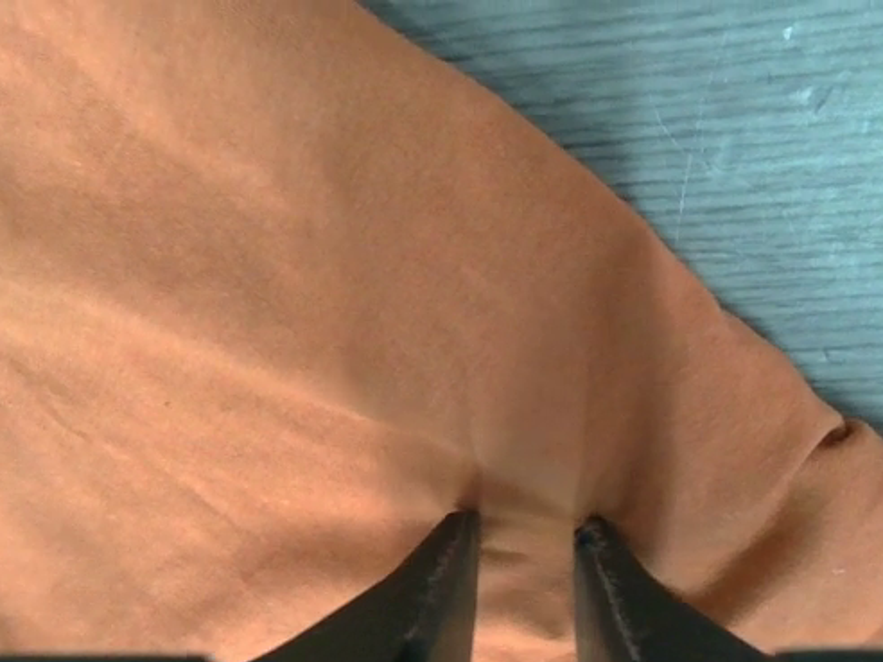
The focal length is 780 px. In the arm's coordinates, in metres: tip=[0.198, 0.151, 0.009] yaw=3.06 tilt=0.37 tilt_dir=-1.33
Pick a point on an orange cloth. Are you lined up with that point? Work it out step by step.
Orange cloth: pixel (230, 309)
Spot straight below the gripper: (520, 534)
Offset right in the image: about -0.044 m
Offset up in the image: about 0.048 m
Image right, in the arm's axes = (cos(yaw), sin(yaw)) = (cos(3.06), sin(3.06)) = (-0.997, 0.082)
Image up, in the arm's axes = (-sin(yaw), cos(yaw)) = (-0.082, -0.997)
Move = offset right * image right + offset up * image up = -0.044 * (-0.997, 0.082) + 0.048 * (-0.082, -0.997) = (0.040, -0.051) m
Target = tip + move = (0.198, 0.151) + (0.040, -0.051) = (0.238, 0.100) m
Length of the move = sqrt(0.040^2 + (-0.051)^2) = 0.065 m
Lined up (within 0.02 m)? 0.065 >= 0.02, so no
